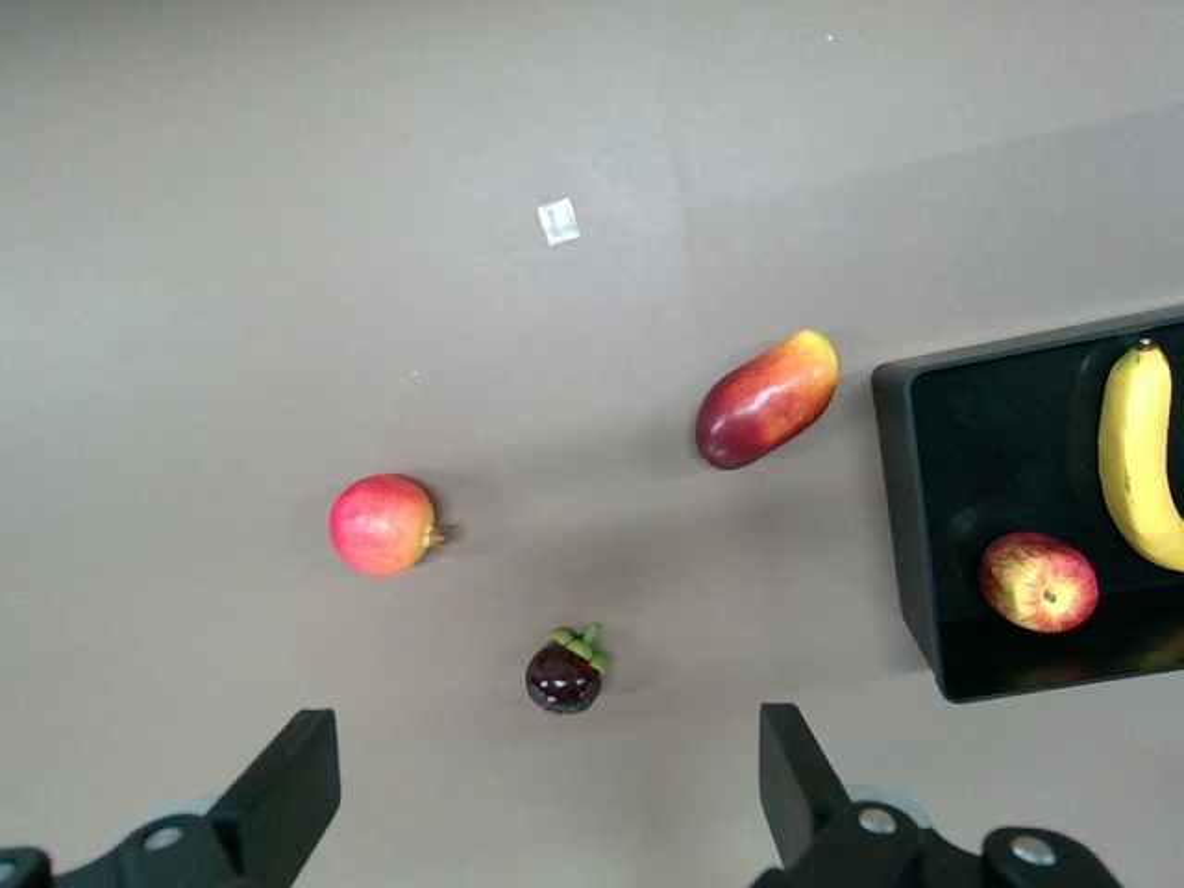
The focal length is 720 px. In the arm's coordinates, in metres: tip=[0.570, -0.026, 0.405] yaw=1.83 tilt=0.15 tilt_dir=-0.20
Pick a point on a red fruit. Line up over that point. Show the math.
Red fruit: pixel (383, 528)
Where the gripper would land: (620, 413)
Offset right in the picture ≈ -0.173 m
Offset up in the picture ≈ -0.073 m
Picture right, in the arm's axes = (cos(yaw), sin(yaw)) = (cos(1.83), sin(1.83)) = (-0.256, 0.967)
Picture up, in the arm's axes = (-sin(yaw), cos(yaw)) = (-0.967, -0.256)
Move = offset right · picture right + offset up · picture up = -0.173 · (-0.256, 0.967) + (-0.073) · (-0.967, -0.256) = (0.115, -0.149) m
Goal = tip + move = (0.570, -0.026) + (0.115, -0.149) = (0.685, -0.175) m
Distance to move = √(0.115² + (-0.149)²) = 0.188 m
Already lined up (within 0.02 m)? 0.188 ≥ 0.02, so no
